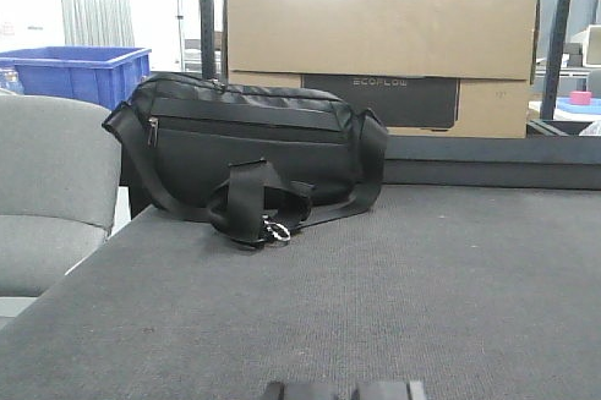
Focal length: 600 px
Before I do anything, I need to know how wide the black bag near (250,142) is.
32.5 cm.
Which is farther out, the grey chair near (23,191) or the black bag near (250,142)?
The grey chair.
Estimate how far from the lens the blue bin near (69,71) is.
137.0 cm.
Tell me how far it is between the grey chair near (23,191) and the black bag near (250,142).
61.6 cm.
